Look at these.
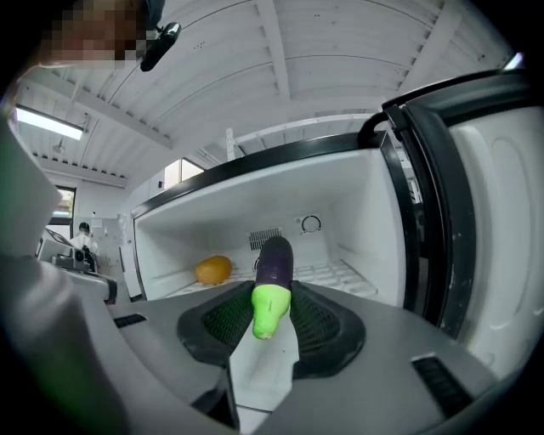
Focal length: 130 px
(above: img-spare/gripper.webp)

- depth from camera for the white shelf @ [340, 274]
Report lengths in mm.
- about 198 millimeters
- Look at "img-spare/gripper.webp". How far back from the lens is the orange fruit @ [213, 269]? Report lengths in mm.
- about 239 millimeters
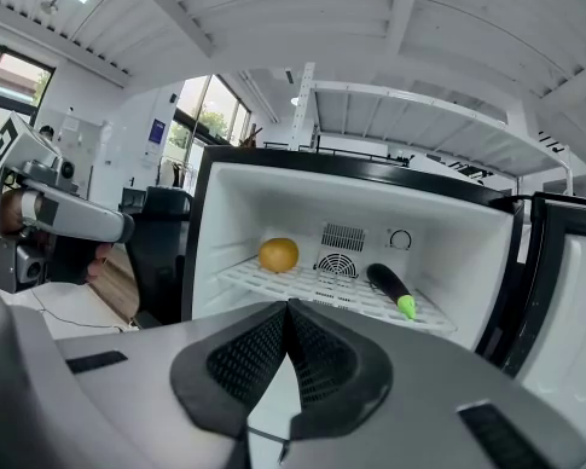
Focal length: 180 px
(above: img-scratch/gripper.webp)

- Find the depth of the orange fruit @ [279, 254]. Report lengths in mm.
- about 299 millimeters
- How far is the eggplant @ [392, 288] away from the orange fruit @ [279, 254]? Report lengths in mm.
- about 190 millimeters
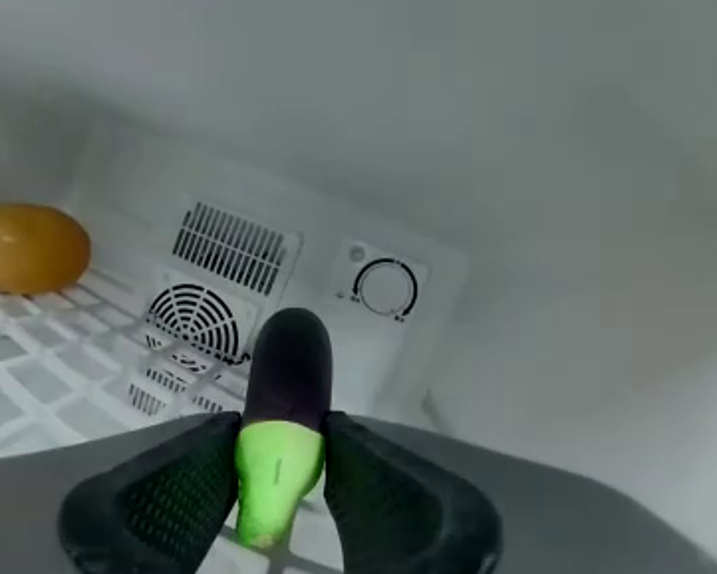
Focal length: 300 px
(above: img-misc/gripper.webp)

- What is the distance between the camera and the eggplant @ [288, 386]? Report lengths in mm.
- about 106 millimeters
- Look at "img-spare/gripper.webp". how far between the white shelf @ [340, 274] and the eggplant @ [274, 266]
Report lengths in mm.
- about 157 millimeters
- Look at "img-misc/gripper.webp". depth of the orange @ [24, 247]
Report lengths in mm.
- about 103 millimeters
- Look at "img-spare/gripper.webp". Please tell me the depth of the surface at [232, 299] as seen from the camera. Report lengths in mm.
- about 75 millimeters
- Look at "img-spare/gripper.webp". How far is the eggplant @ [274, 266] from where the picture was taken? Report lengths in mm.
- about 111 millimeters
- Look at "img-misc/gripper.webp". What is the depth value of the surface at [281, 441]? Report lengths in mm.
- about 92 millimeters
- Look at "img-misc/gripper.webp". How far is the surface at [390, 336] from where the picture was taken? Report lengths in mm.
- about 219 millimeters
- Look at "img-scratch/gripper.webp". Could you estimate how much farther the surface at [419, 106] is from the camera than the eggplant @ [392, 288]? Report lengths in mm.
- about 407 millimeters
